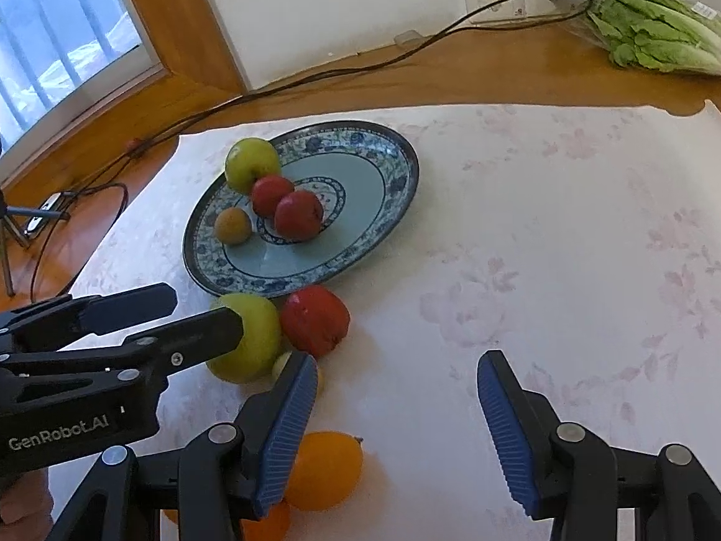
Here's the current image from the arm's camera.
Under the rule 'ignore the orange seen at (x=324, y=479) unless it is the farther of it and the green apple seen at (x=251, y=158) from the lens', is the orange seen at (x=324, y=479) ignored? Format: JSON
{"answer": "yes"}

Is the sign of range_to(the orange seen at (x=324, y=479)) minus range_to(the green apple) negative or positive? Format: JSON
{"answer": "negative"}

